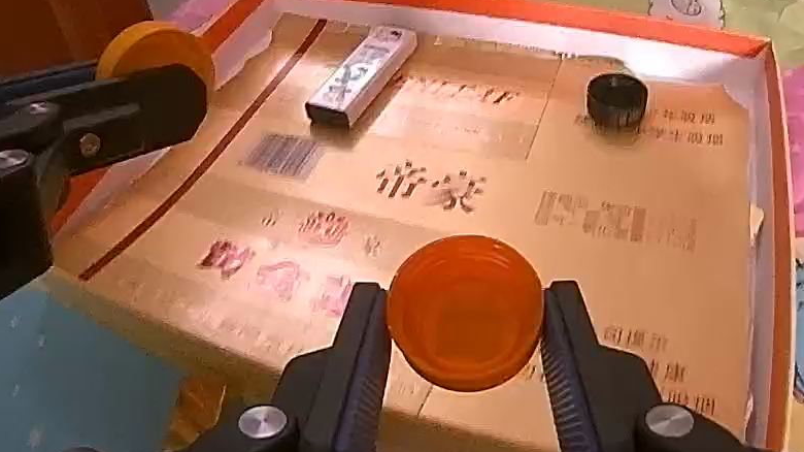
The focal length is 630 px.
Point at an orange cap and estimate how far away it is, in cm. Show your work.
Pixel: (466, 302)
Opposite edges: (465, 235), (465, 391)
Apparent size = 391 - 235 = 156 px
Actual size: about 3.1 cm
Distance from the camera = focal length * actual size / apparent size = 630 * 3.1 / 156 = 12.5 cm
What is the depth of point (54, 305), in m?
0.235
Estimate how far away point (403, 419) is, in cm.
17.4
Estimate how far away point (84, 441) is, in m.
0.191
